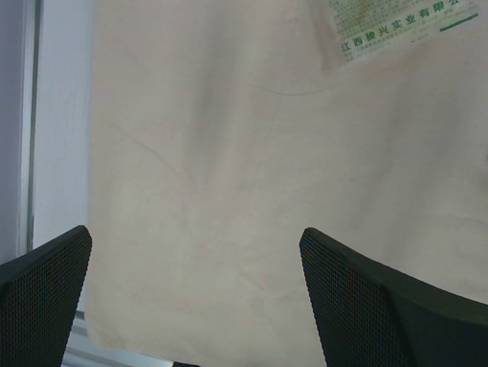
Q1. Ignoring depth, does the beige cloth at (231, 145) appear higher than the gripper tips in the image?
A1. Yes.

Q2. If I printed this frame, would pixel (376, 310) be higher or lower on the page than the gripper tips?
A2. Lower.

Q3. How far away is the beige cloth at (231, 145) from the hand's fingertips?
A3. 15.9 cm.

